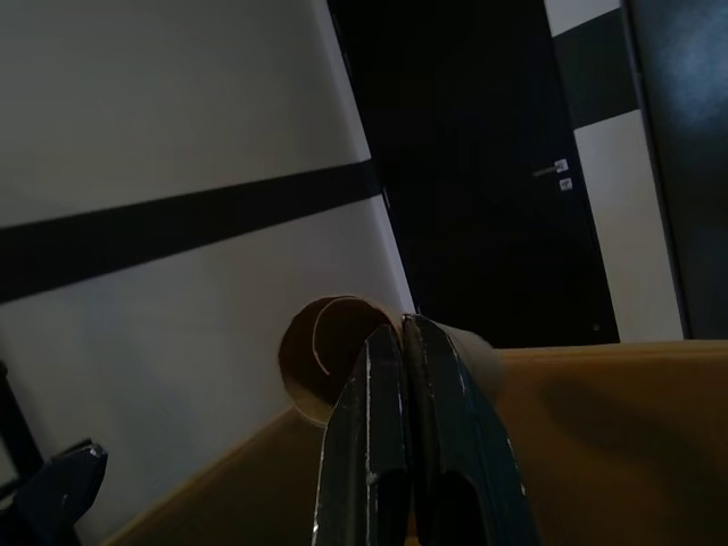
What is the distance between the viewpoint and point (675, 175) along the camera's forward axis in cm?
98.6

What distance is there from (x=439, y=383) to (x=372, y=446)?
0.055 ft

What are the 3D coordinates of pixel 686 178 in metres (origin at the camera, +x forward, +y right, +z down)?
(0.977, 0.686, -0.191)

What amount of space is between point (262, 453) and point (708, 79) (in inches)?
42.95

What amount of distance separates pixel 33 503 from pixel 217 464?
126 mm

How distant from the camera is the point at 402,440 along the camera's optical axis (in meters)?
0.07

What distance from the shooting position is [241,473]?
0.32 meters

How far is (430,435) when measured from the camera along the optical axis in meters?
0.07

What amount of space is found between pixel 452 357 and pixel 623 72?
111.7 cm

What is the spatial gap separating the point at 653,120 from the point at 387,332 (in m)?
1.12

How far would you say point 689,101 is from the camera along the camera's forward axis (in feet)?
3.11

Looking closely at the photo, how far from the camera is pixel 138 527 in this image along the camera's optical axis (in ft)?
0.88

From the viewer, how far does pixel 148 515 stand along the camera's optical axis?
0.28 m

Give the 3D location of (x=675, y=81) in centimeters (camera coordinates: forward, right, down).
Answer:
(95.2, 64.4, -38.6)

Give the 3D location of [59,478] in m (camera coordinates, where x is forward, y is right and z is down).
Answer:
(0.200, -0.132, 0.092)

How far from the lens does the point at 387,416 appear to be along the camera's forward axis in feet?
0.24

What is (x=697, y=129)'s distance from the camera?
94.9 cm
